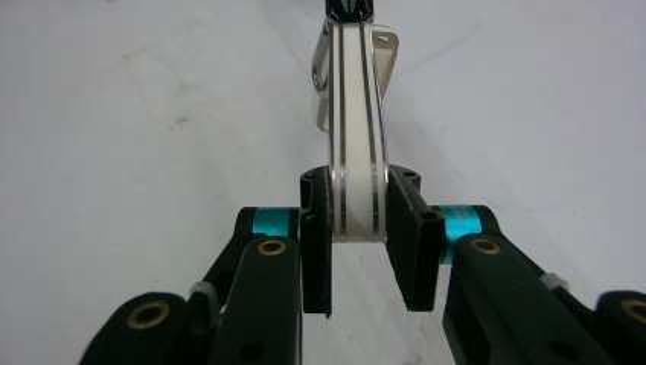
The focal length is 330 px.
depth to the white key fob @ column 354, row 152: 9 cm
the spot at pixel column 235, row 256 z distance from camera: 7 cm
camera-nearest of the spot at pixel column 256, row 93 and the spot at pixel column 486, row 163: the spot at pixel column 486, row 163
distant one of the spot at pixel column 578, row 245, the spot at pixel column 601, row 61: the spot at pixel column 601, row 61
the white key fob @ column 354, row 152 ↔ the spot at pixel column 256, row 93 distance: 18 cm
